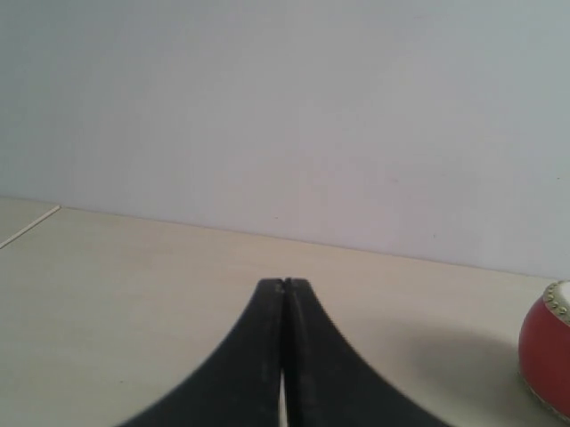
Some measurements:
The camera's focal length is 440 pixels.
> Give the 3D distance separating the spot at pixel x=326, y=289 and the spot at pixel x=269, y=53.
Around 0.337 meters, point to point.
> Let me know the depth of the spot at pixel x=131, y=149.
I'd say 0.684 meters.
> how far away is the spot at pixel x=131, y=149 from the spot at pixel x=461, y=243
Looks like 0.542 meters.
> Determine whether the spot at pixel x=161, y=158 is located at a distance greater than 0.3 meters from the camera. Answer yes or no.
yes
